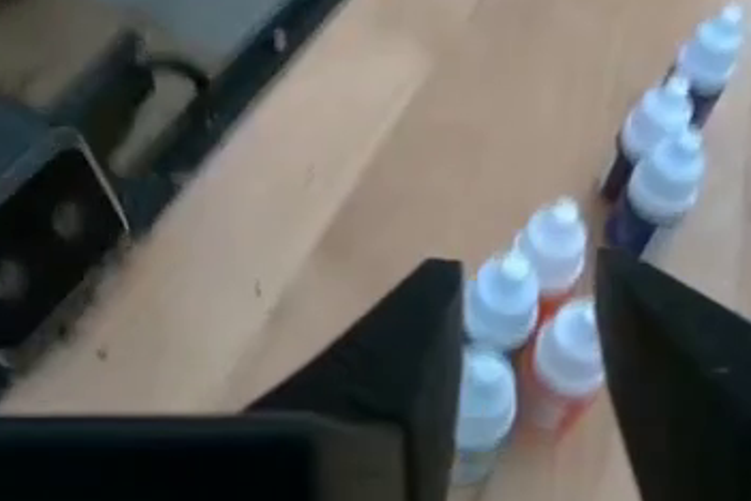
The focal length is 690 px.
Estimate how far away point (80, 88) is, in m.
0.171
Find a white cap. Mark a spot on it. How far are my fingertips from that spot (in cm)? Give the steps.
Where the fingertips would meet: pixel (529, 273), depth ≈ 10.9 cm
White cap: pixel (553, 238), depth ≈ 15.7 cm
Ahead = object depth − fingertip depth = 15.7 − 10.9 = 4.8 cm
Right of the fingertips ≈ 1.0 cm
Down from the fingertips ≈ 0.0 cm
Straight-line distance = √(ahead² + right² + down²) = √(4.8² + 1.0² + 0.0²) = 4.9 cm
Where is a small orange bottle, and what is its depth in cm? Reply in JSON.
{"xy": [561, 358], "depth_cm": 14.8}
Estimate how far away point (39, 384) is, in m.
0.164
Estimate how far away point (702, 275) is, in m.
0.207
